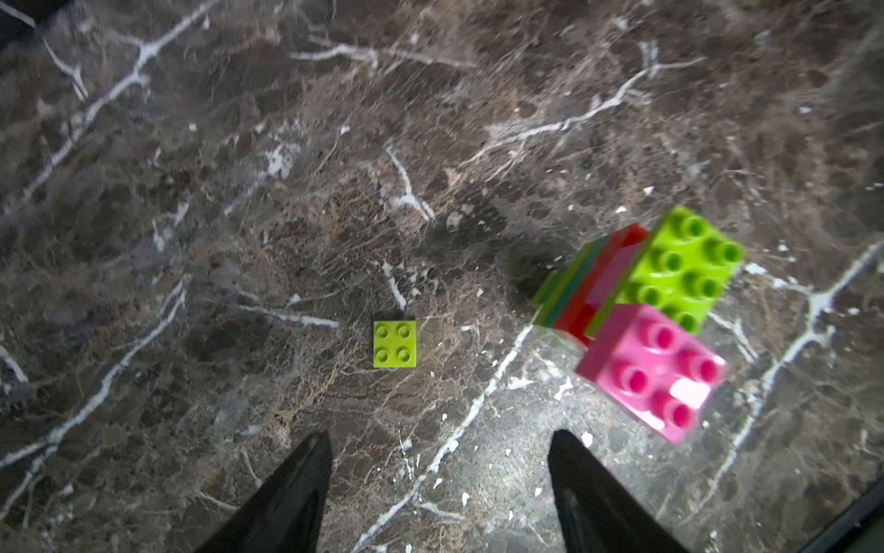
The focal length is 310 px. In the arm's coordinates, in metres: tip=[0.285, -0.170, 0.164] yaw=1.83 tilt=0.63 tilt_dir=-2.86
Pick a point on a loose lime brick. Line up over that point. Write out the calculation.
Loose lime brick: at (394, 343)
Where the gripper would land: (438, 369)
Offset right in the picture ≈ -0.032 m
Offset up in the picture ≈ 0.020 m
Picture right, in the arm's axes = (cos(yaw), sin(yaw)) = (cos(1.83), sin(1.83)) = (-0.256, 0.967)
Picture up, in the arm's axes = (-sin(yaw), cos(yaw)) = (-0.967, -0.256)
Move = offset right · picture right + offset up · picture up = -0.032 · (-0.256, 0.967) + 0.020 · (-0.967, -0.256) = (-0.011, -0.036) m
Target = tip + move = (0.285, -0.170) + (-0.011, -0.036) = (0.274, -0.206) m
Length of the move = √((-0.011)² + (-0.036)²) = 0.038 m
Lined up before the move (within 0.02 m)? 0.038 ≥ 0.02, so no
